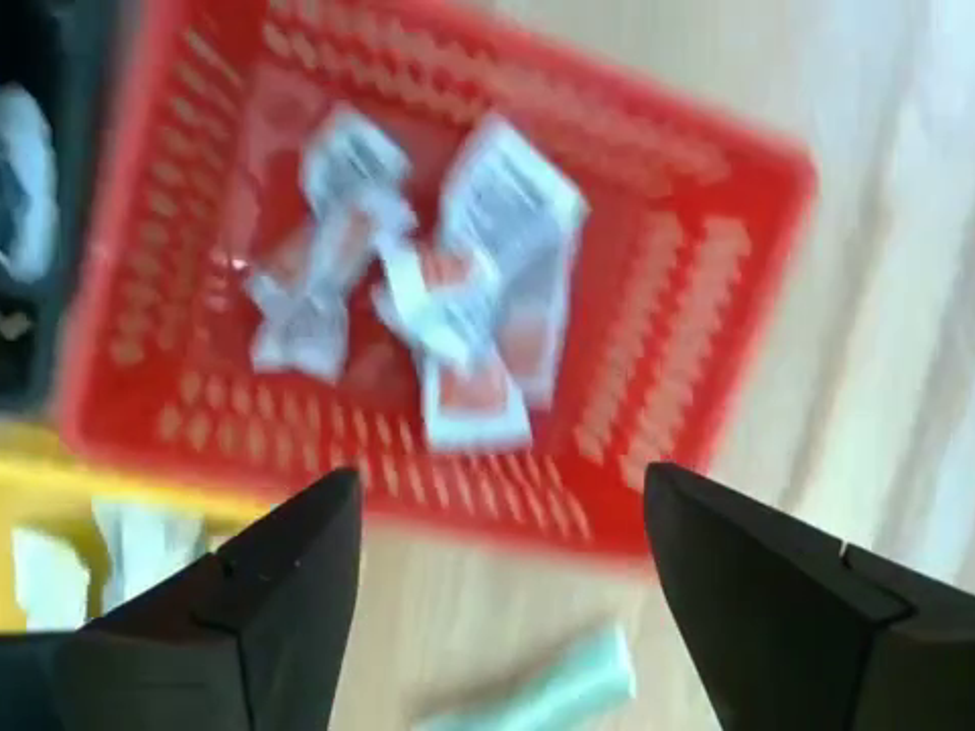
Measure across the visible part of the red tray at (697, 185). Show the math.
Real span ≈ 15.1 cm
Opposite edges: (98, 199), (756, 326)
Span in pixels = √((756 − 98)² + (326 − 199)²) = 670 px
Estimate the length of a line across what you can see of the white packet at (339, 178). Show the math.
Real span ≈ 2.7 cm
Opposite edges: (313, 208), (381, 132)
Span in pixels = √((381 − 313)² + (208 − 132)²) = 102 px
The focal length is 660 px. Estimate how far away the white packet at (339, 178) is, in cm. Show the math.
Distance from the camera = focal length × real span ÷ span in pixels = 660 × 2.7 ÷ 102 = 17.5 cm
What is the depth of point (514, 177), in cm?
18.7
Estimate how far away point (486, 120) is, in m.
0.18
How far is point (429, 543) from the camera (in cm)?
22.0
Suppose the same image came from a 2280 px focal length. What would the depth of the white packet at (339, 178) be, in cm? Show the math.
Distance from the camera = focal length × real span ÷ span in pixels = 2280 × 2.7 ÷ 102 = 60.4 cm
